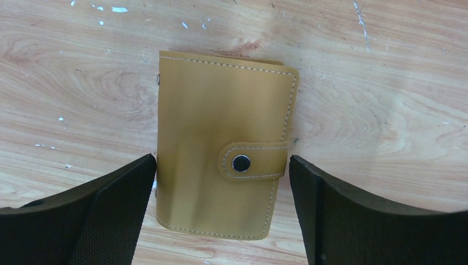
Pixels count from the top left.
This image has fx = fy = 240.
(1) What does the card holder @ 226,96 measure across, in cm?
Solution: About 7 cm.
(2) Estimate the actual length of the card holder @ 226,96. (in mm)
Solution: About 102 mm.
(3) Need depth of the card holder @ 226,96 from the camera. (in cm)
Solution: About 12 cm.
